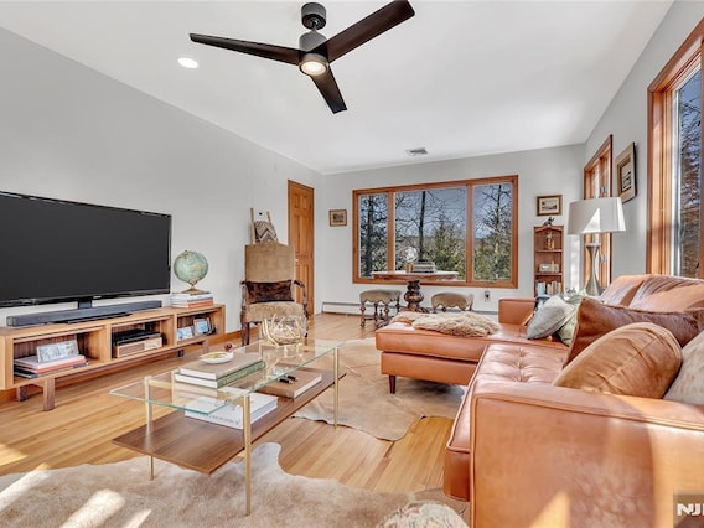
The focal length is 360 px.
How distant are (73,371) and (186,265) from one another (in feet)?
4.42

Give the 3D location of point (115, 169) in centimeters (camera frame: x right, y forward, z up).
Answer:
(-205, 317, 83)

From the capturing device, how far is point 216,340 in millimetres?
4083

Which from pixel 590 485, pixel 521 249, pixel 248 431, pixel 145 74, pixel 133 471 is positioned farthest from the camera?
pixel 521 249

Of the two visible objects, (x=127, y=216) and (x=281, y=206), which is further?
(x=281, y=206)

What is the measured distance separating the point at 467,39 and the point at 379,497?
284 centimetres

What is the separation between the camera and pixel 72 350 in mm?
2570

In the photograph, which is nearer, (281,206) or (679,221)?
(679,221)

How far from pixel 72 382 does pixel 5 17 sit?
8.36ft

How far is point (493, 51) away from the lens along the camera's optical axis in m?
2.70

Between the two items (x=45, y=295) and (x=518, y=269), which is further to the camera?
(x=518, y=269)

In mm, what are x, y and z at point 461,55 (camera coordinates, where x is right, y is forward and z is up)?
(835, 2743, 1589)

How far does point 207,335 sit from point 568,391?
11.1 ft

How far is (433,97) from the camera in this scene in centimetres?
345

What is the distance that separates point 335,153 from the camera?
5264 mm

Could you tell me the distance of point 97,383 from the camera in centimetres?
284

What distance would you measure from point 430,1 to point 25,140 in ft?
9.56

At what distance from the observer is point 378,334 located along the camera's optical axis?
253 cm

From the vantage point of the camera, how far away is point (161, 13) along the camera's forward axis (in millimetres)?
2296

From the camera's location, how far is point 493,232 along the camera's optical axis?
541 centimetres

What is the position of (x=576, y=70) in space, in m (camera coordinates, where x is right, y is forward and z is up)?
(1.86, 2.97, 1.60)

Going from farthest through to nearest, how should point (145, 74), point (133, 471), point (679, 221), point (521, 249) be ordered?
point (521, 249) → point (145, 74) → point (679, 221) → point (133, 471)

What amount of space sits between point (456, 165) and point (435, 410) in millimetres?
4219
